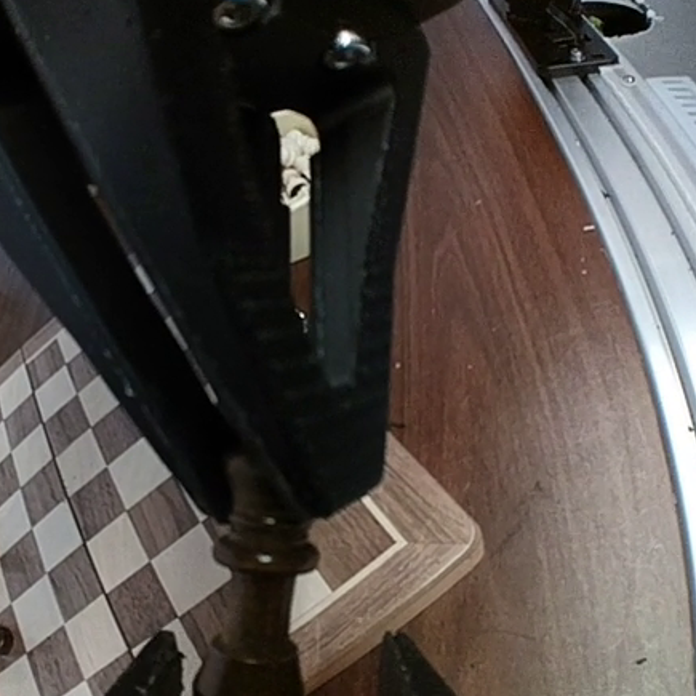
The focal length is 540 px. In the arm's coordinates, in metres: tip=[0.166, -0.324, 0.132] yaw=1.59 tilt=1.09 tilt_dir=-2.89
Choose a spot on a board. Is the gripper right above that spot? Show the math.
Board: pixel (106, 564)
Where the gripper would land: (281, 657)
Gap right in the picture ≈ -0.128 m
Gap up in the picture ≈ 0.053 m
Picture right, in the arm's axes = (cos(yaw), sin(yaw)) = (cos(1.59), sin(1.59)) = (-0.019, 1.000)
Picture up, in the arm's axes = (-sin(yaw), cos(yaw)) = (-1.000, -0.019)
Move = gap right × picture right + gap up × picture up = -0.128 × (-0.019, 1.000) + 0.053 × (-1.000, -0.019) = (-0.051, -0.129) m
Goal = tip + move = (0.166, -0.324) + (-0.051, -0.129) = (0.115, -0.453) m
Length of the move = √((-0.051)² + (-0.129)²) = 0.139 m
Lined up (within 0.02 m)? 0.139 ≥ 0.02, so no
